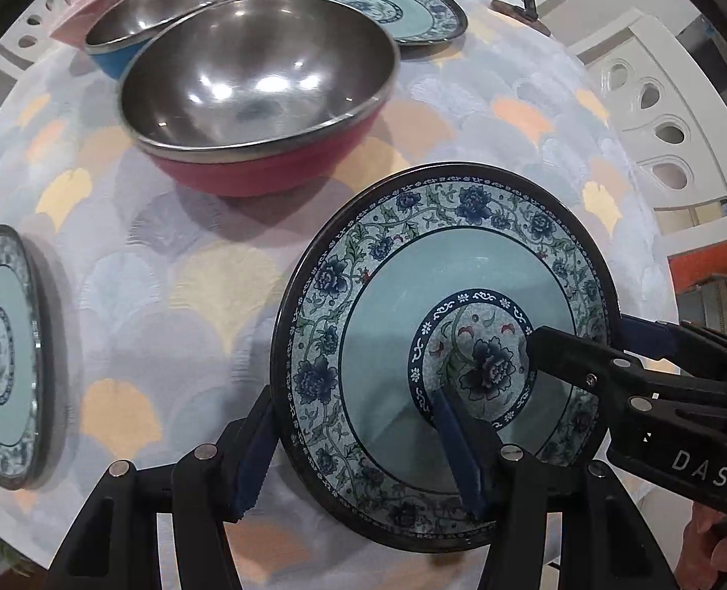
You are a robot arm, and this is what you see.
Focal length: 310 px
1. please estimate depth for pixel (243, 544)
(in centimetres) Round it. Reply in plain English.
Pixel (243, 544) lies at roughly 10 cm from the camera.
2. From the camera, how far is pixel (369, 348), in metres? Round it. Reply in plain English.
Pixel (369, 348) appears at a camera distance of 0.11 m.
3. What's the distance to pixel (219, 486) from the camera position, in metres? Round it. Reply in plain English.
Along the camera's viewing axis, pixel (219, 486) is 0.06 m out.
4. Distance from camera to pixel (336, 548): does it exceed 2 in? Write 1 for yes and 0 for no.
1
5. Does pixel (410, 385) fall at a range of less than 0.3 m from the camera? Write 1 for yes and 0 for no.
1
